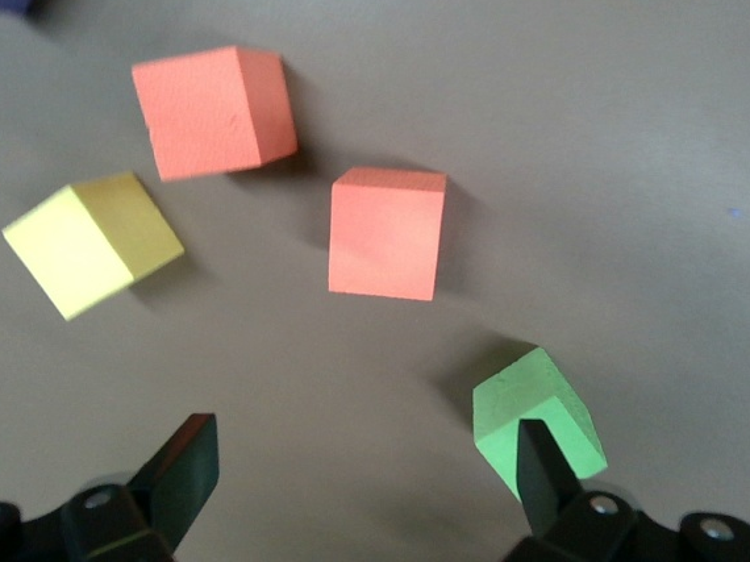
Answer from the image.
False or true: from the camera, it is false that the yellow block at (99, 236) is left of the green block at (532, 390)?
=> False
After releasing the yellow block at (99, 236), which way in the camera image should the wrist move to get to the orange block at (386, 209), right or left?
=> Right
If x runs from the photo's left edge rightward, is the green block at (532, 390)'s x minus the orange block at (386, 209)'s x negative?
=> No
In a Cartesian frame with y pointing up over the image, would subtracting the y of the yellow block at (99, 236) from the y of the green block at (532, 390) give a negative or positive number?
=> Negative
